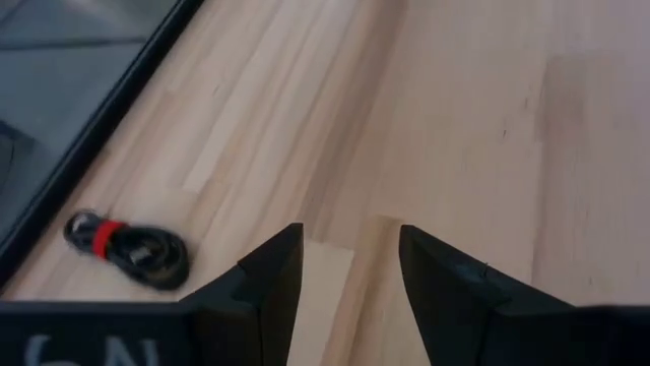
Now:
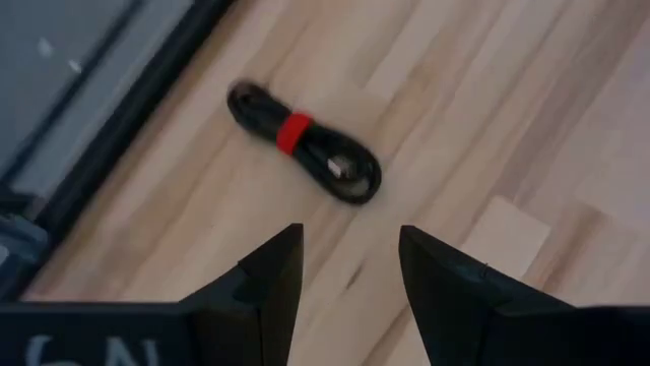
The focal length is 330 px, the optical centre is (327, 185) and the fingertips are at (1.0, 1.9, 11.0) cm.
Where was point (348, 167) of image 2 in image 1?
[148, 253]
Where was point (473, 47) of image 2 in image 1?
[263, 131]
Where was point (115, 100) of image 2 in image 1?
out of view
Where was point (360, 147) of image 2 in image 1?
[164, 235]
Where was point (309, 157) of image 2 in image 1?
[118, 255]
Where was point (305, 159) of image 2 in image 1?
[118, 260]
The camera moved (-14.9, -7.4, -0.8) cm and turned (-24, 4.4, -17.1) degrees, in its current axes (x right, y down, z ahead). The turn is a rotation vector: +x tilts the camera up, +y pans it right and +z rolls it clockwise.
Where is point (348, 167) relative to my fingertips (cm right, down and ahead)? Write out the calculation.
In image 1: (148, 253)
Lens distortion: small
Without the rotation = (148, 253) rotated by (24, -4.4, 17.1) degrees = (114, 49)
Shift in x = 114 − 348 = -234 px
Pixels from centre = 114 − 327 = -213 px
Depth = (focal length × move right − pixels from centre × move ahead) / shift = (330 × (-14.9) − (-213) × (-0.8)) / (-234) = (-4917 − 170.4) / (-234) = -5087.4 / (-234) = 21.7 cm
Right of the camera = (x − centre x) × depth / focal length = (348 − 327) × 21.7 / 330 = 1.4 cm
Down from the camera = (y − centre y) × depth / focal length = (167 − 185) × 21.7 / 330 = -1.2 cm
Offset = (right, down, depth) − fingertips = (1.4, -1.2, 21.7) − (1.0, 1.9, 11.0) = (0.4, -3.1, 10.7) cm
Would closing now pinch that exact spot? no
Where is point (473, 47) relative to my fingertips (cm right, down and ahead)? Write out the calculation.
In image 1: (263, 131)
Lens distortion: small
Without the rotation = (263, 131) rotated by (24, -4.4, 17.1) degrees = (268, -58)
Shift in x = 268 − 473 = -205 px
Pixels from centre = 268 − 327 = -59 px
Depth = (focal length × move right − pixels from centre × move ahead) / shift = (330 × (-14.9) − (-59) × (-0.8)) / (-205) = (-4917 − 47.2) / (-205) = -4964.2 / (-205) = 24.2 cm
Right of the camera ≈ 10.9 cm
Down from the camera ≈ -10.3 cm
Offset = (right, down, depth) − fingertips = (10.9, -10.3, 24.2) − (1.0, 1.9, 11.0) = (9.9, -12.2, 13.2) cm
Would closing now pinch that exact spot? no
